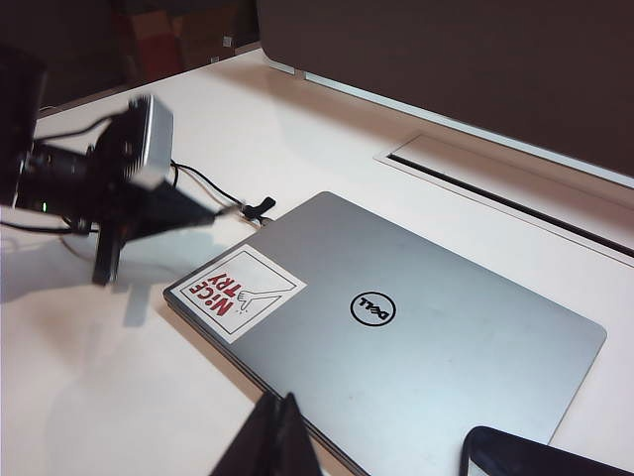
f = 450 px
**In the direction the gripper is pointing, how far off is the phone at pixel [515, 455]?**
113 millimetres

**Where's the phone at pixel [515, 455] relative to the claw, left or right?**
right

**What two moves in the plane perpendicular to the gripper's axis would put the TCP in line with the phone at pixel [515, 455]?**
129 millimetres to the right / 188 millimetres down

